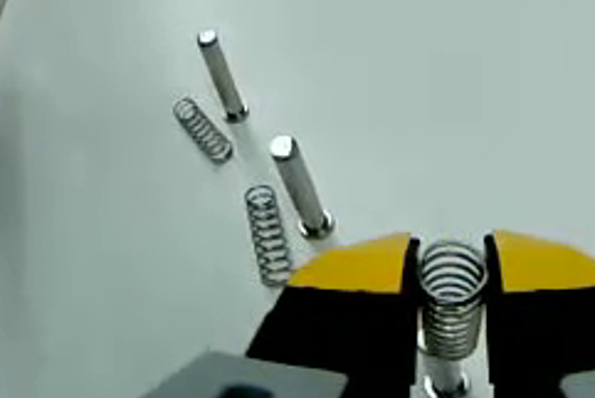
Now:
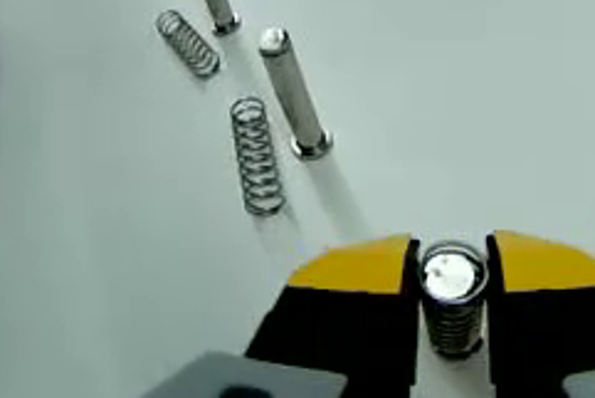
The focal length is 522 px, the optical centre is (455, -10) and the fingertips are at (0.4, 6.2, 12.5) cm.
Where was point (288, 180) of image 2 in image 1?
[296, 257]
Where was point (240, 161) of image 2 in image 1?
[255, 241]
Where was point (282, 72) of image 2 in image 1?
[291, 171]
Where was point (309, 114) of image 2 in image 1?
[314, 203]
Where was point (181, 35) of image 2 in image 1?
[196, 123]
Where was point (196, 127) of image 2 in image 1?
[211, 206]
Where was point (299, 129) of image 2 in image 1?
[305, 214]
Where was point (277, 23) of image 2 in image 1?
[286, 131]
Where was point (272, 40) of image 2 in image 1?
[282, 147]
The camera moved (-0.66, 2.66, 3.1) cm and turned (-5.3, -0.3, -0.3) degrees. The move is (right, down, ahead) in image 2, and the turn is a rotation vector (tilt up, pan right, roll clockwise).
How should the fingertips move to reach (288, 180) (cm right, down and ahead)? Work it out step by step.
Match in image 1: (296, 257)
Lens distortion: too large to triangulate
Depth by eye ~ 18.5 cm
Right of the camera ~ -6.5 cm
Down from the camera ~ 7.3 cm
From the fingertips = (right, down, depth) - fingertips = (-6.5, 7.3, 18.5) - (0.4, 6.2, 12.5) = (-6.9, 1.1, 6.0) cm
Is that point where the fingertips would close? no
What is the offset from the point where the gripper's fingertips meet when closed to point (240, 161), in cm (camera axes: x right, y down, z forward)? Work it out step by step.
Match in image 1: (255, 241)
Lens distortion: too large to triangulate
Depth by eye ~ 18.4 cm
Right of the camera ~ -8.4 cm
Down from the camera ~ 6.7 cm
From the fingertips = (right, down, depth) - fingertips = (-8.4, 6.7, 18.4) - (0.4, 6.2, 12.5) = (-8.8, 0.5, 5.9) cm
Is that point where the fingertips would close? no
